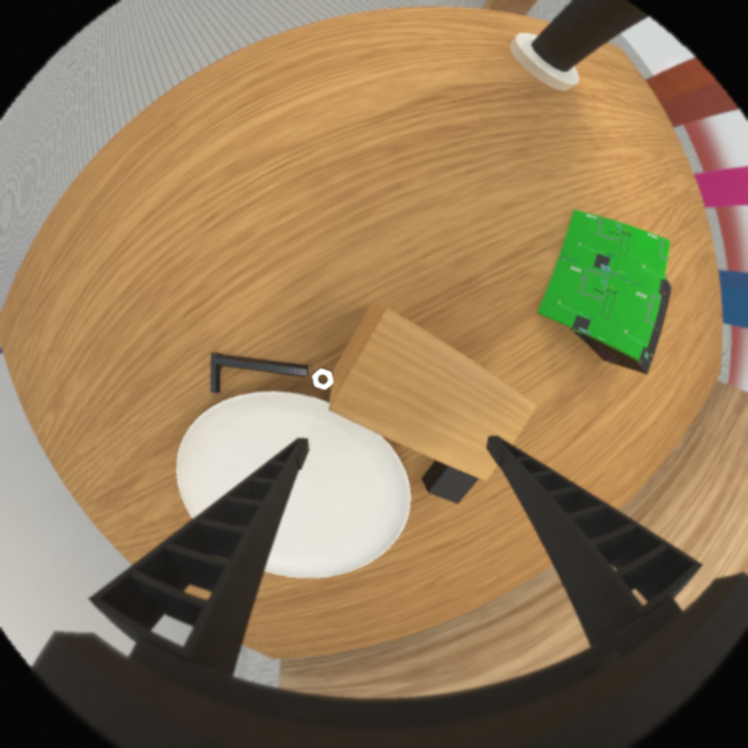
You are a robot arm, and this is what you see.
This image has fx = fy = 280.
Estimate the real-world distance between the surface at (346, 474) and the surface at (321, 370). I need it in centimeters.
9 cm.
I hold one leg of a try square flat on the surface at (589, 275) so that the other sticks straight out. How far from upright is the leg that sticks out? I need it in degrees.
54°.
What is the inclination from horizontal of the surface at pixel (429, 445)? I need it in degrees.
0°.
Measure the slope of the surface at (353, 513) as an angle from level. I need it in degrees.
0°.
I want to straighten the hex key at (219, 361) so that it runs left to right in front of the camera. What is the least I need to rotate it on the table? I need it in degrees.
9°.
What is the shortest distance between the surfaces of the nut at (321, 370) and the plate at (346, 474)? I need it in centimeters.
1 cm.
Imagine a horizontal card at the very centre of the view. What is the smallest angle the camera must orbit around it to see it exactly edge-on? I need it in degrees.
75°.
